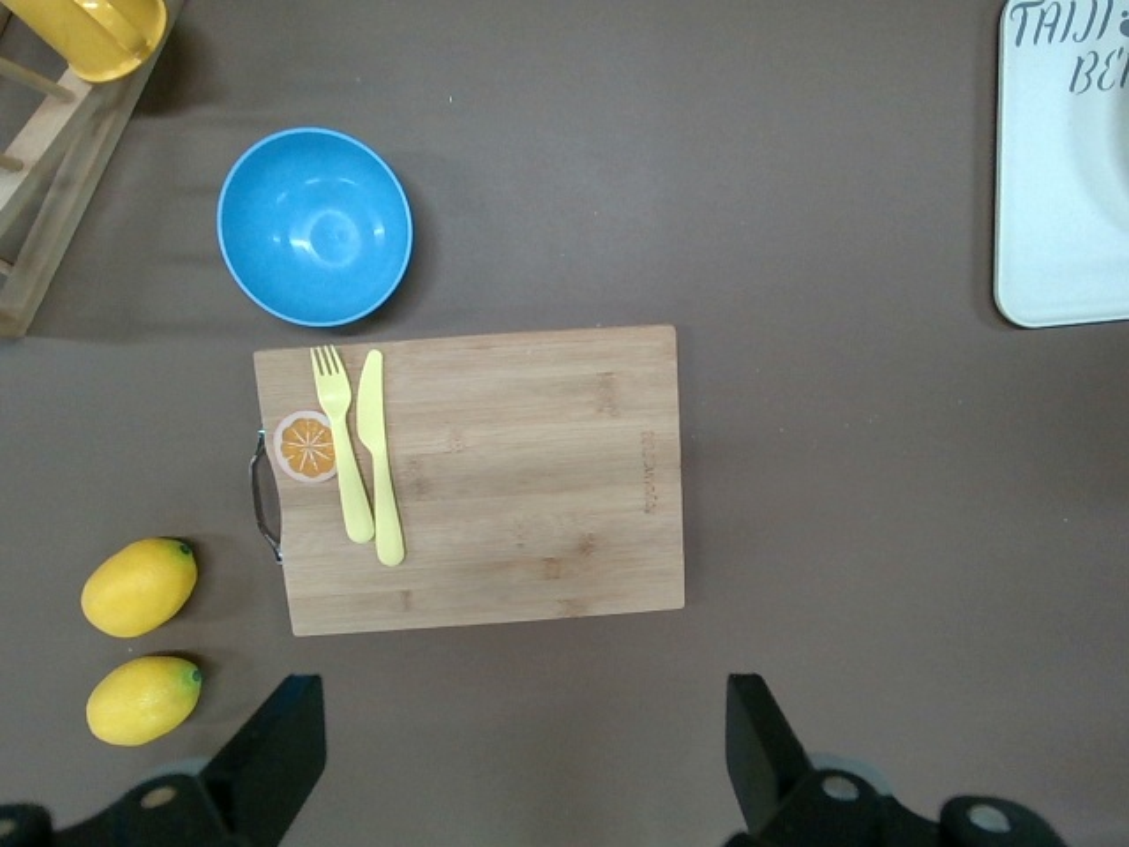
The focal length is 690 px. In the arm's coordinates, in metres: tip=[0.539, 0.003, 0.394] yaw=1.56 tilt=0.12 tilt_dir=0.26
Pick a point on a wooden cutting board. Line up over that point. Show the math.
Wooden cutting board: pixel (535, 449)
Going straight down, the gripper lands at: (541, 414)
Gap right in the image ≈ -0.006 m
Gap up in the image ≈ -0.028 m
Image right, in the arm's axes = (cos(yaw), sin(yaw)) = (cos(1.56), sin(1.56)) = (0.011, 1.000)
Image up, in the arm's axes = (-sin(yaw), cos(yaw)) = (-1.000, 0.011)
Move = gap right · image right + gap up · image up = -0.006 · (0.011, 1.000) + (-0.028) · (-1.000, 0.011) = (0.028, -0.006) m
Target = tip + move = (0.539, 0.003) + (0.028, -0.006) = (0.567, -0.003) m
Length of the move = √(0.028² + (-0.006)²) = 0.029 m
Lined up to begin with (within 0.02 m)? 0.029 ≥ 0.02, so no
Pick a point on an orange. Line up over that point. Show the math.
Orange: pixel (304, 440)
Going straight down, the gripper lands at: (541, 414)
Gap right in the image ≈ -0.186 m
Gap up in the image ≈ -0.016 m
Image right, in the arm's axes = (cos(yaw), sin(yaw)) = (cos(1.56), sin(1.56)) = (0.011, 1.000)
Image up, in the arm's axes = (-sin(yaw), cos(yaw)) = (-1.000, 0.011)
Move = gap right · image right + gap up · image up = -0.186 · (0.011, 1.000) + (-0.016) · (-1.000, 0.011) = (0.014, -0.186) m
Target = tip + move = (0.539, 0.003) + (0.014, -0.186) = (0.553, -0.183) m
Length of the move = √(0.014² + (-0.186)²) = 0.187 m
Lined up to begin with (within 0.02 m)? 0.187 ≥ 0.02, so no
